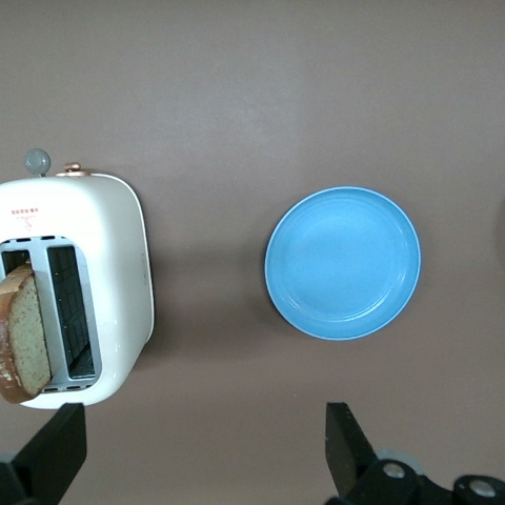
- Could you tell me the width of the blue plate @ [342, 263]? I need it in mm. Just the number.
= 197
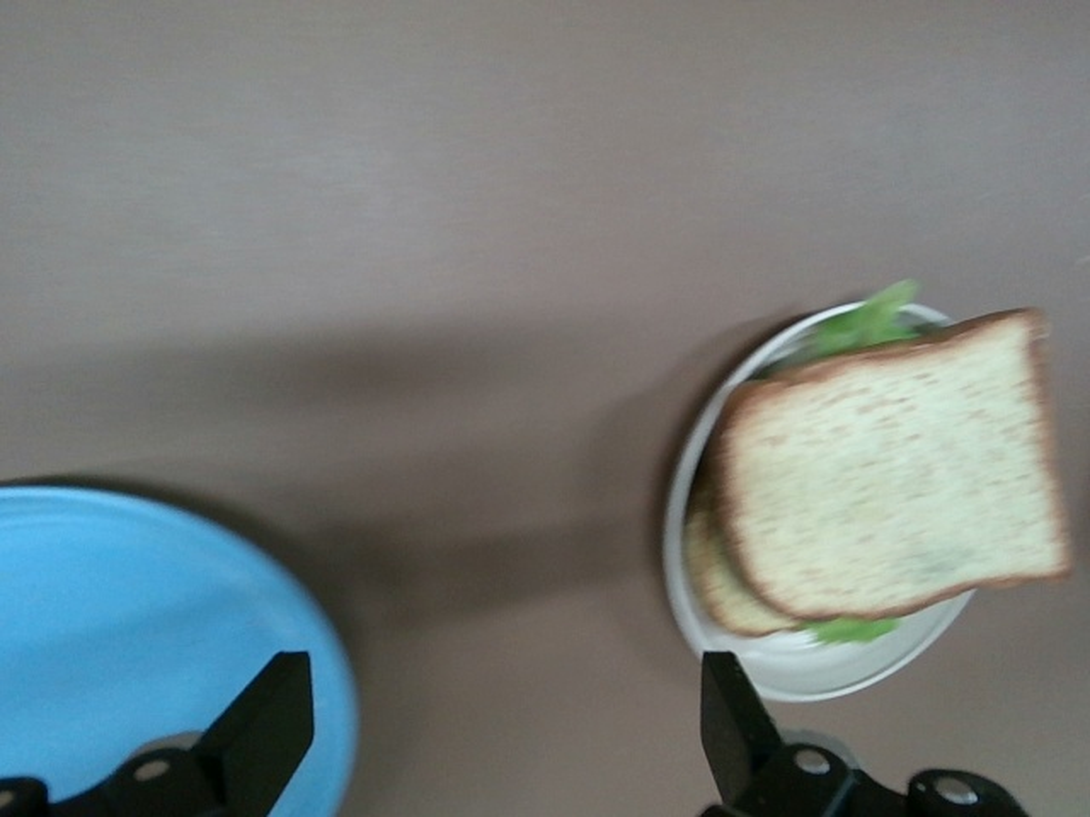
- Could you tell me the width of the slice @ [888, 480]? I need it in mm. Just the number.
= 138
